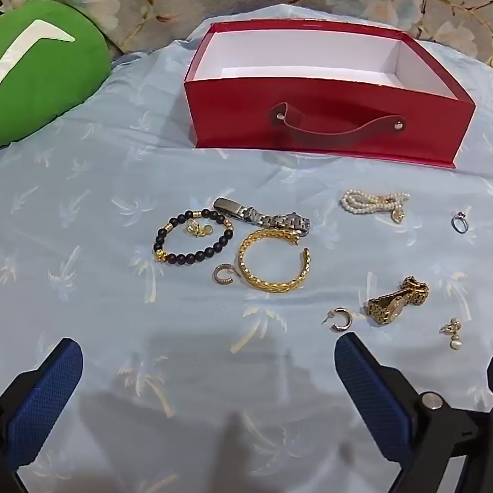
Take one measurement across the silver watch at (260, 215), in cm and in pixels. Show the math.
True size ~ 8.8 cm
Edges: (213, 205), (309, 227)
Size in the image = sqrt((309 - 213)**2 + (227 - 205)**2) = 98 px
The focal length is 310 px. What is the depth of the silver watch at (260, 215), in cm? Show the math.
Distance from the camera = focal length * true size / size in the image = 310 * 8.8 / 98 = 27.8 cm
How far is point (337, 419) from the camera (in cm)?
16.5
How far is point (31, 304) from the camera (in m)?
0.256
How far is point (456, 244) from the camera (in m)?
0.220
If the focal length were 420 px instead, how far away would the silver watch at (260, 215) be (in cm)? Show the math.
Distance from the camera = focal length * true size / size in the image = 420 * 8.8 / 98 = 37.7 cm
